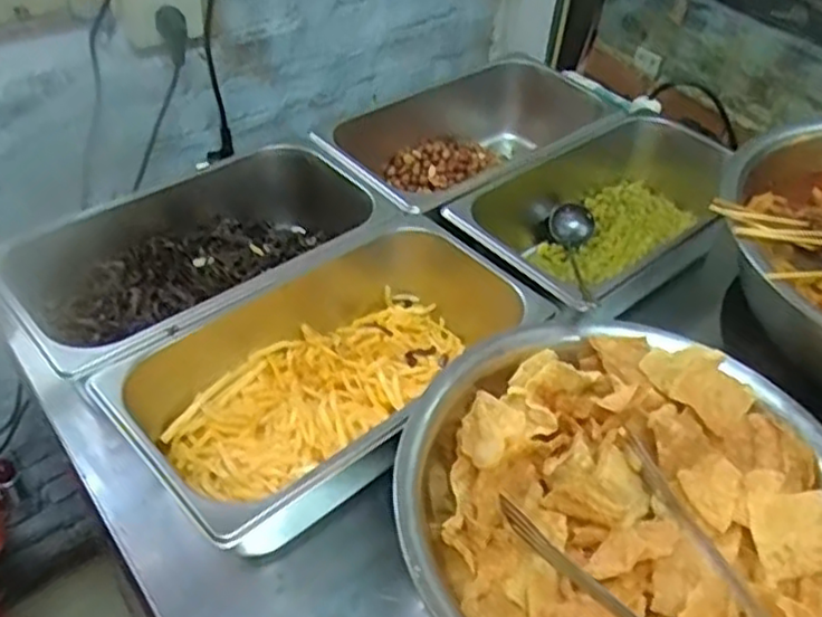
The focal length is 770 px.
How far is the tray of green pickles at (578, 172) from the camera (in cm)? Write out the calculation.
Edge pixels: (509, 266), (730, 150)
Actual size ≈ 25.7 cm
Size in the image = √((730 − 509)² + (266 − 150)²) = 250 px
Distance = focal length × actual size / size in the image = 770 × 25.7 / 250 = 79.2 cm
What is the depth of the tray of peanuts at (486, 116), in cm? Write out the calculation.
Edge pixels: (311, 139), (623, 110)
Actual size ≈ 35.1 cm
Size in the image = √((623 − 311)² + (139 − 110)²) = 313 px
Distance = focal length × actual size / size in the image = 770 × 35.1 / 313 = 86.3 cm
